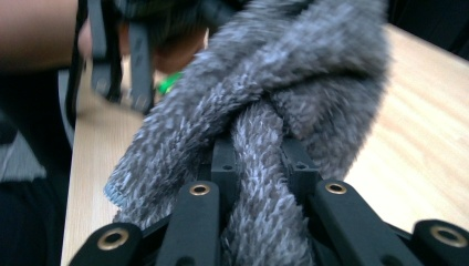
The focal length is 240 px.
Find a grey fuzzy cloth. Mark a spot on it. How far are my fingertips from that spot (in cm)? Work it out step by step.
Where the fingertips would meet: pixel (253, 146), depth ≈ 11.2 cm
Grey fuzzy cloth: pixel (260, 123), depth ≈ 8.4 cm
Forward = object depth − fingertip depth = 8.4 − 11.2 = -2.8 cm
Right of the fingertips ≈ 0.0 cm
Down from the fingertips ≈ -1.0 cm
Straight-line distance = √(forward² + right² + down²) = √((-2.8)² + 0.0² + (-1.0)²) = 3.0 cm
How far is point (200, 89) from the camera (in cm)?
8.1
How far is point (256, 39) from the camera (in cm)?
8.1
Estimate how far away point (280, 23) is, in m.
0.082
